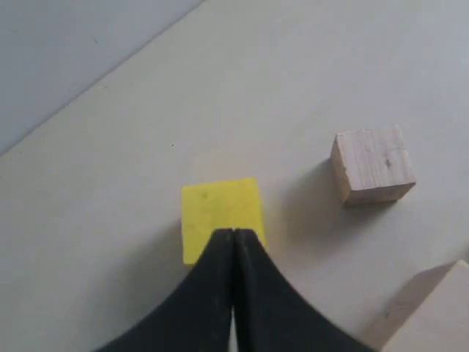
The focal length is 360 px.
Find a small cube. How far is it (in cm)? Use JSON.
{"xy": [372, 166], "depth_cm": 27.7}
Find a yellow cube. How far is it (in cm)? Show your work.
Location: (219, 215)
Endpoints: (181, 227), (262, 217)
Size in the image = √((262 − 181)² + (227 − 217)²) = 82 px
Physical size ≈ 6.1 cm
Depth = focal length × physical size ÷ size in the image = 360 × 6.1 ÷ 82 = 26.8 cm
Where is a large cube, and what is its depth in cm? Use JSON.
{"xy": [431, 314], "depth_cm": 20.8}
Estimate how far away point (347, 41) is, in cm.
38.4
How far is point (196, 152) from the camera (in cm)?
35.8
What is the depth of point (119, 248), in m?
0.33
